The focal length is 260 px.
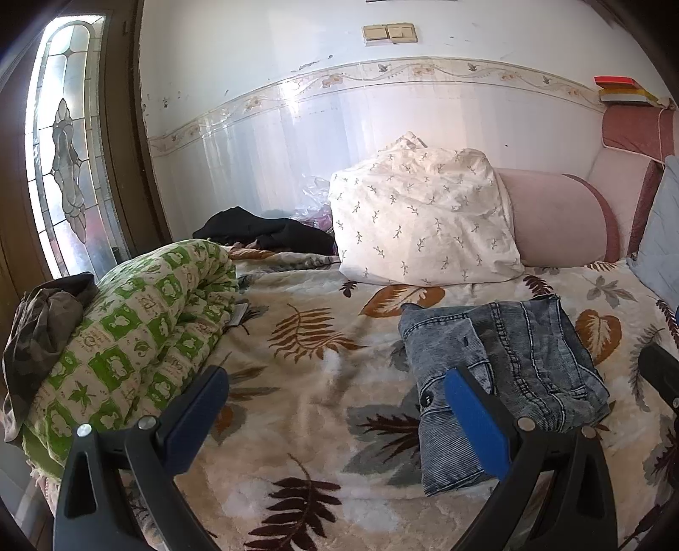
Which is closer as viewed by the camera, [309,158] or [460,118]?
[460,118]

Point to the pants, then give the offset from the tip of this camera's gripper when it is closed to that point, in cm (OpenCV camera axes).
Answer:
[509, 360], offset (16.7, 3.1, 7.3)

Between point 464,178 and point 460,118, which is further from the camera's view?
point 460,118

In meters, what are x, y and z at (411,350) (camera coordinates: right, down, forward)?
(0.077, 0.059, 0.253)

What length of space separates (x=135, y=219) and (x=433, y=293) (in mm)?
1074

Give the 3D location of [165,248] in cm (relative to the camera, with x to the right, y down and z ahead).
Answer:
(-26.3, -6.8, 34.0)

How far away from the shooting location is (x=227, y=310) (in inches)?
17.49

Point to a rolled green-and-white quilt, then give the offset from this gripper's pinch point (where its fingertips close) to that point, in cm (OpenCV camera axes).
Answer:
(127, 339), offset (-21.7, 1.5, 7.5)

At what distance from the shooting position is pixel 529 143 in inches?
22.54

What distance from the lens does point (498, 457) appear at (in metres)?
0.057

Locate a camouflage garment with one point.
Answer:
(38, 330)

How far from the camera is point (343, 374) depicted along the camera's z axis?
0.300 m

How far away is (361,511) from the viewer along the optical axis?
0.520 feet

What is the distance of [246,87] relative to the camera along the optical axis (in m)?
0.688

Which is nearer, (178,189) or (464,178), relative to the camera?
(464,178)

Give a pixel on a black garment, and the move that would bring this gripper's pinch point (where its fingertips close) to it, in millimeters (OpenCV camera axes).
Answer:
(263, 231), offset (-177, -185, 485)

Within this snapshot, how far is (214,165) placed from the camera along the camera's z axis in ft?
2.840

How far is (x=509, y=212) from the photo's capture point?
18.08 inches

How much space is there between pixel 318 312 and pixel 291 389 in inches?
6.80

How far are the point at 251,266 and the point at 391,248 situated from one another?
0.310 meters

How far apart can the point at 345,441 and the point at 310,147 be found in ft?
2.744
